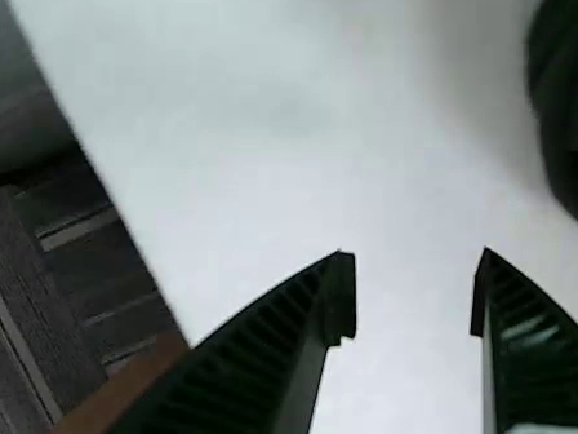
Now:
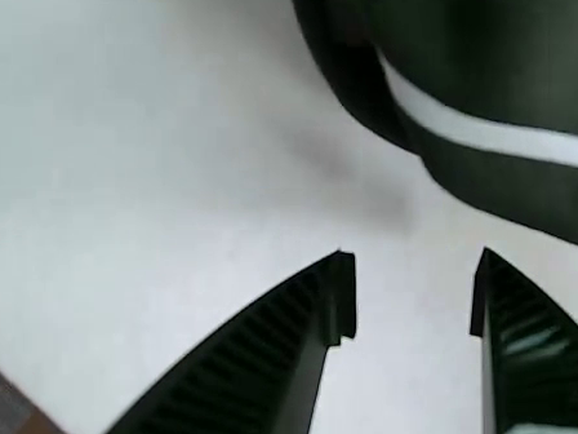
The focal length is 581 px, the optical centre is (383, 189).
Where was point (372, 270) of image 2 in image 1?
hidden
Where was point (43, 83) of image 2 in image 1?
[313, 133]
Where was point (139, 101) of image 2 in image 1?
[378, 160]
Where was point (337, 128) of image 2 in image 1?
[519, 209]
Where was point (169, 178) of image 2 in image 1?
[381, 221]
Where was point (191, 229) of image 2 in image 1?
[384, 264]
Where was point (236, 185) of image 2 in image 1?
[430, 237]
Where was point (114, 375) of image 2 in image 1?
hidden
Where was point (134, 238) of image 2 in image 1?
hidden
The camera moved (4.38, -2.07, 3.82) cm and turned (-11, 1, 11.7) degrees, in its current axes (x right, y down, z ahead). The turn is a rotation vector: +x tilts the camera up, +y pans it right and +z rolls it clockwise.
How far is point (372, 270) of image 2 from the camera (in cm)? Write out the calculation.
In image 1: hidden, so can't triangulate
Depth by eye ≈ 14.2 cm
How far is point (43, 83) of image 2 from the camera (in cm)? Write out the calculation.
In image 1: (313, 133)
Lens distortion: small
With the camera's turn undone = (313, 133) rotated by (11, -1, -11.7) degrees = (278, 35)
Shift in x = 278 − 43 = 235 px
Pixels from centre = 278 − 383 = -105 px
Depth = (focal length × move right − pixels from centre × move ahead) ÷ shift = (581 × 4.38 − (-105) × 3.82) ÷ 235 = (2544.78 − (-401.1)) ÷ 235 = 2945.88 ÷ 235 = 12.5 cm
